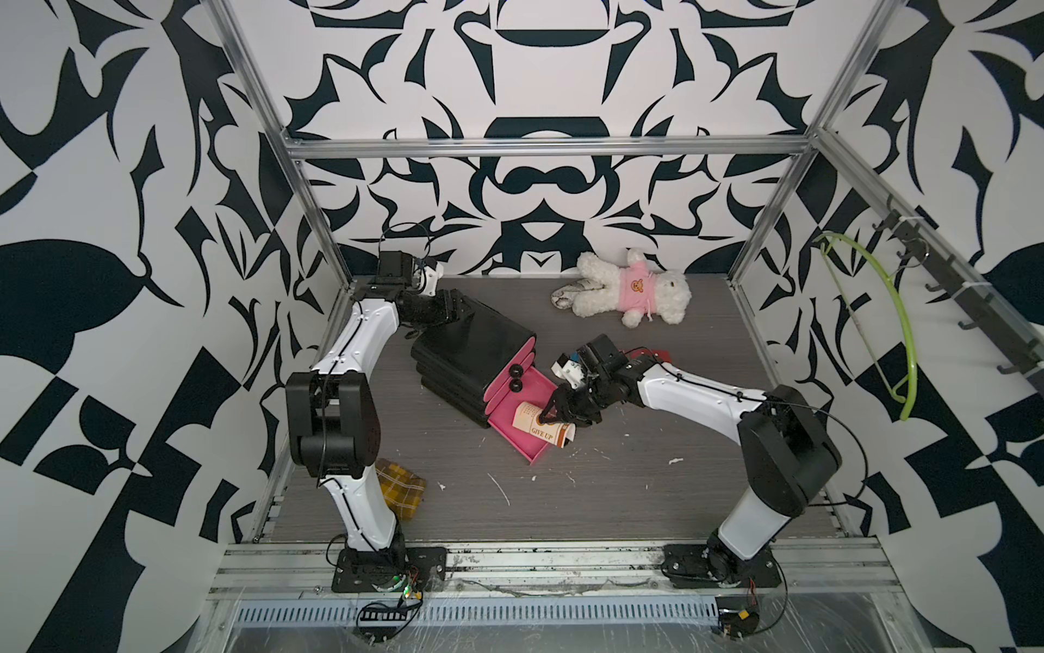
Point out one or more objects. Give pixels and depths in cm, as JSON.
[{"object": "aluminium front rail", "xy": [288, 568], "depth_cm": 76.9}, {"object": "green wire hanger", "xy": [913, 391], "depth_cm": 67.1}, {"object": "black hook rail", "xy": [990, 317], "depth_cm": 55.8}, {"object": "aluminium frame back crossbar", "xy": [381, 145], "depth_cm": 94.5}, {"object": "white teddy bear pink shirt", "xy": [634, 290], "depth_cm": 108.8}]
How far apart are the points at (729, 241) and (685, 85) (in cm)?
48.7
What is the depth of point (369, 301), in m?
0.653
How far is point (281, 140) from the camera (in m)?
0.911
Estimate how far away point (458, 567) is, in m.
0.766
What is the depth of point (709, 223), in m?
1.138
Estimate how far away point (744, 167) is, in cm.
101.2
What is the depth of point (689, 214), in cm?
112.4
